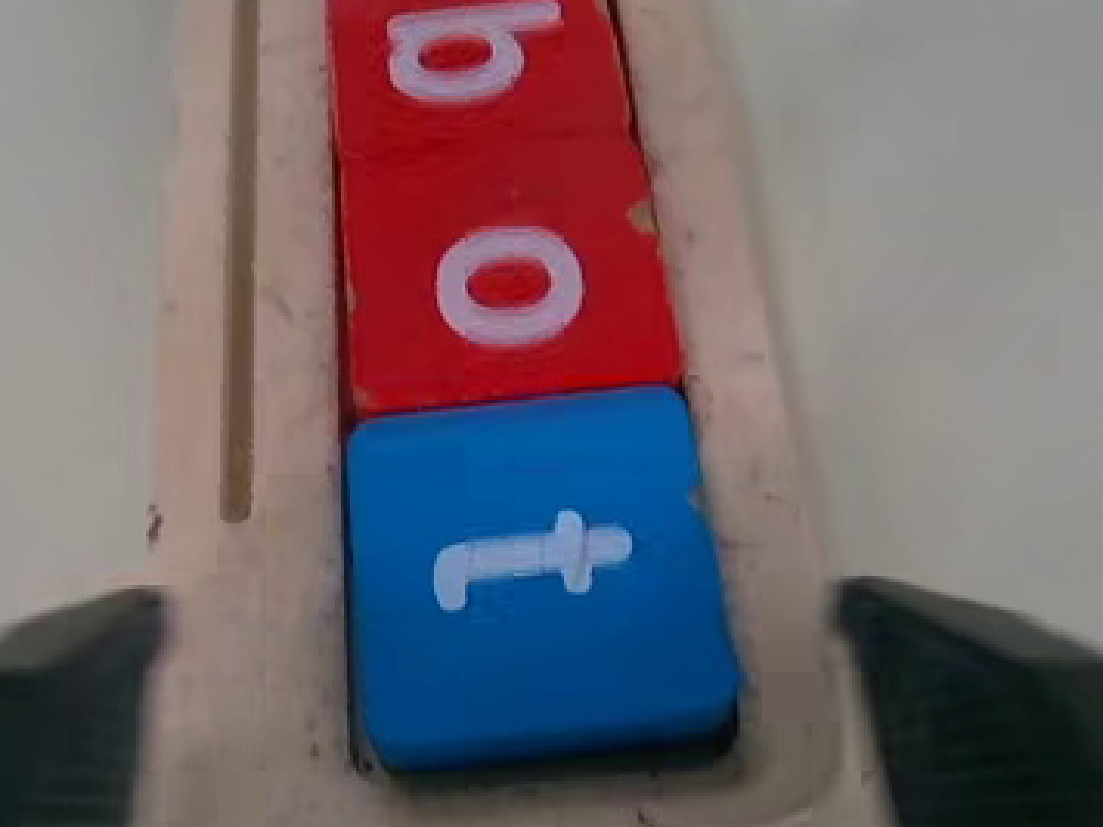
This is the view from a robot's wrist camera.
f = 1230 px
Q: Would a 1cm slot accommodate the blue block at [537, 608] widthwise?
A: no
